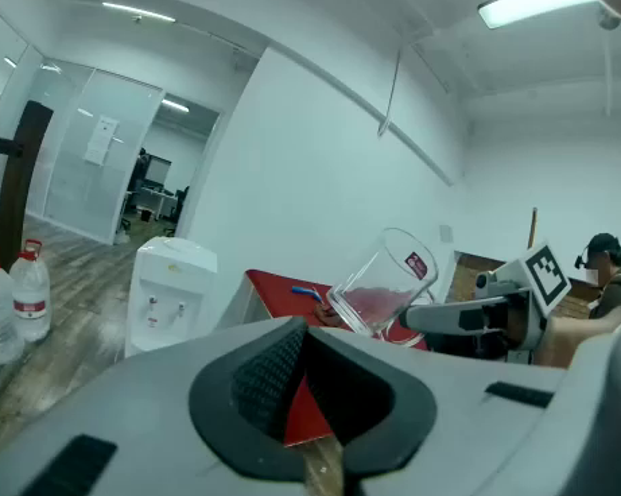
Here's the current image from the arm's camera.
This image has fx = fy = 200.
> Estimate the camera's range to the cup at x=385, y=282.
around 7.1 in
> Does point x=298, y=297 appear closer to the camera than point x=408, y=61 in this picture? True or false?
true
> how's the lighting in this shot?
it's fairly bright indoor light with a cool, slightly greenish tint.
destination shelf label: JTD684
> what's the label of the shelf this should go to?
it should go to the shelf labelled JTD684.
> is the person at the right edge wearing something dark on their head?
yes, they've got a dark cap on.
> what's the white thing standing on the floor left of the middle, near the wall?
a water dispenser
